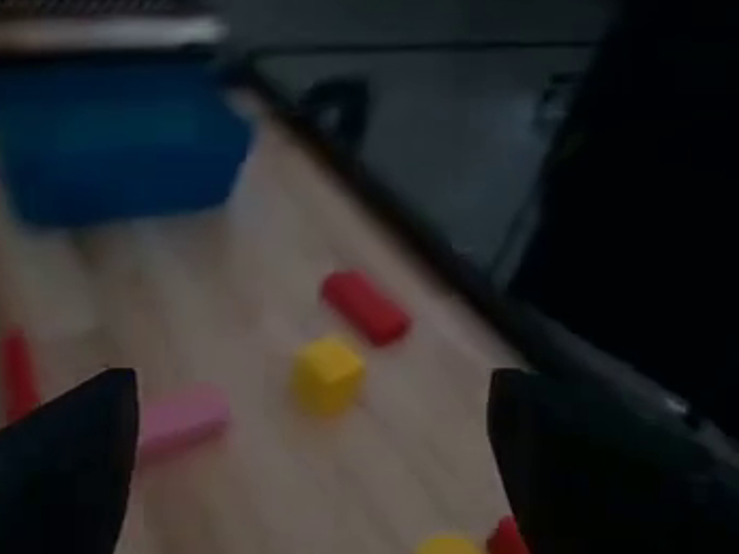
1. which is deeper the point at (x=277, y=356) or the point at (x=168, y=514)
The point at (x=277, y=356) is further away.
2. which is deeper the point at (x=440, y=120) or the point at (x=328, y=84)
The point at (x=440, y=120) is further away.
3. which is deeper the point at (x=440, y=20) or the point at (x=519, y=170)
The point at (x=440, y=20) is further away.
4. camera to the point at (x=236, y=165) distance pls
52.1 cm from the camera.
